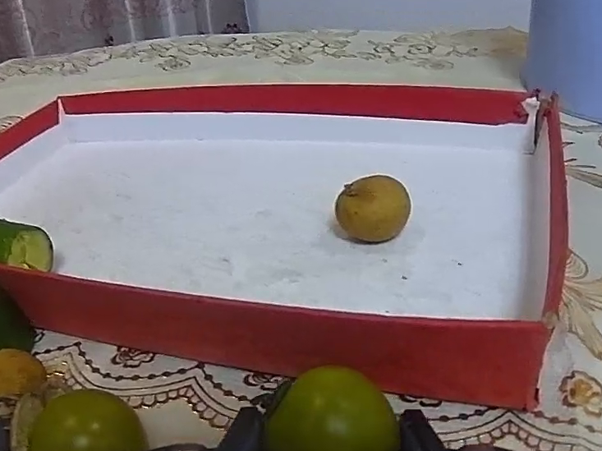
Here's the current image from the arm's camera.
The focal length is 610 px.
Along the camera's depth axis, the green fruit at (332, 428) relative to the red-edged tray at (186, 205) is closer.
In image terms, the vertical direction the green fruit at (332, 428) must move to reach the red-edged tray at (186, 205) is up.
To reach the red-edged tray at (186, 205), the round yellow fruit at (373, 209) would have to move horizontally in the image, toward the left.
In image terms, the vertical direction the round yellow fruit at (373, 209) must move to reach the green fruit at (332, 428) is down.
